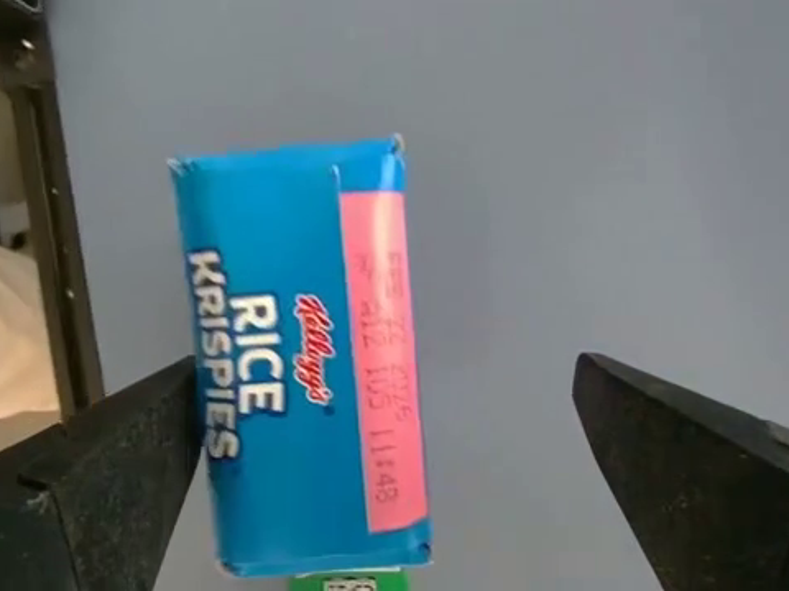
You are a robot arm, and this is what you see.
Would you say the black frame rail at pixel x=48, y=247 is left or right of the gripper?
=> Left.
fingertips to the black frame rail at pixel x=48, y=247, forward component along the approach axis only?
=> 11 cm.
